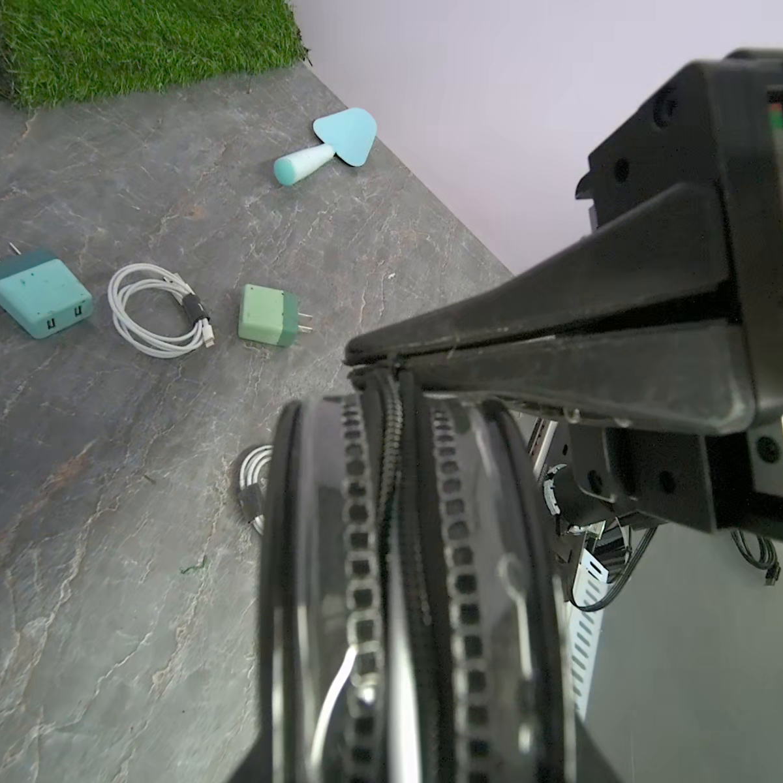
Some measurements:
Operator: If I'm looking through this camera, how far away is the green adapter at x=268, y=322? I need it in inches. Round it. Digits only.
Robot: 15
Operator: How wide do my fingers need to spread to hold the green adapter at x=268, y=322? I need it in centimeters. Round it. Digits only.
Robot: 5
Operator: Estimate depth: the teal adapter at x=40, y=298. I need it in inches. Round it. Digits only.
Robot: 11
